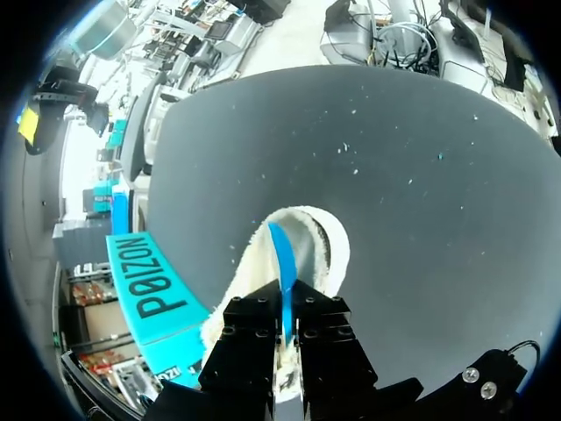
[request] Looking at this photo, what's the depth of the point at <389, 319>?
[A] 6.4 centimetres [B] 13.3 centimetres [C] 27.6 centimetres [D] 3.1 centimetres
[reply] [B] 13.3 centimetres
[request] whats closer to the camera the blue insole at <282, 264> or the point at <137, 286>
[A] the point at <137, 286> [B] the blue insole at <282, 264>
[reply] [B] the blue insole at <282, 264>
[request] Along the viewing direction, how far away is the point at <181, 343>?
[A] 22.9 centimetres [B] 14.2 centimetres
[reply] [A] 22.9 centimetres
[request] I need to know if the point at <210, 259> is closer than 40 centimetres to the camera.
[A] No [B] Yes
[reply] [B] Yes
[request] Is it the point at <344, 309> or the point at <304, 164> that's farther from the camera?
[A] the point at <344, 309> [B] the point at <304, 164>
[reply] [B] the point at <304, 164>
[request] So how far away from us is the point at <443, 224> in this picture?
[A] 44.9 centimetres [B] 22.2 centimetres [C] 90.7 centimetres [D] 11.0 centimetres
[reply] [D] 11.0 centimetres
